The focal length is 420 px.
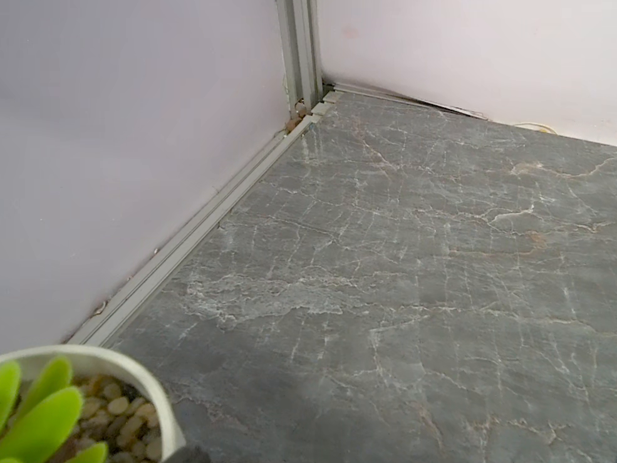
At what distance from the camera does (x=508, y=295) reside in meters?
0.248

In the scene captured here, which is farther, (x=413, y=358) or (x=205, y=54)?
(x=205, y=54)

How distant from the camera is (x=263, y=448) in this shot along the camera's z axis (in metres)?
0.208

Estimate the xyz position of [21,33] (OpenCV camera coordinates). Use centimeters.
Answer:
(-14.3, -9.6, 25.8)

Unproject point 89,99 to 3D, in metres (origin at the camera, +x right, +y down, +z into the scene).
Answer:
(-0.128, -0.076, 0.298)

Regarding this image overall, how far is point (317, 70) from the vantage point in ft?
1.621

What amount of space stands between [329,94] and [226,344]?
1.028 ft

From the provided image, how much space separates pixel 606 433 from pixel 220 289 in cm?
22.9

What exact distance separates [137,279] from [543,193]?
1.043ft

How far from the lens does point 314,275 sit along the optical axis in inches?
11.09

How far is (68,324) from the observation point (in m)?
0.313

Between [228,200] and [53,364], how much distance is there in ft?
0.769

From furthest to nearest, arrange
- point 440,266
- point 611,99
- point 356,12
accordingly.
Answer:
point 356,12 → point 611,99 → point 440,266

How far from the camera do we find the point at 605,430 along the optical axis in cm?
18.2

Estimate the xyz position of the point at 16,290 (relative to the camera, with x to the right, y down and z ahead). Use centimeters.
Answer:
(-15.8, 3.1, 28.3)

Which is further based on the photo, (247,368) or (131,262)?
(131,262)

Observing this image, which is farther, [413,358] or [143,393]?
[413,358]

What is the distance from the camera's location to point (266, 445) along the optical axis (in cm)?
20.9

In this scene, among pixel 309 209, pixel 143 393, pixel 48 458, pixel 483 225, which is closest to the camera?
pixel 48 458

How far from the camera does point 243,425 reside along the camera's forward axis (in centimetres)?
21.8

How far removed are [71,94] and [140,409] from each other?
0.687ft

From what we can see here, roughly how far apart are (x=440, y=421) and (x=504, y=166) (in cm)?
22.8

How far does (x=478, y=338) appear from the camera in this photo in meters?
0.229
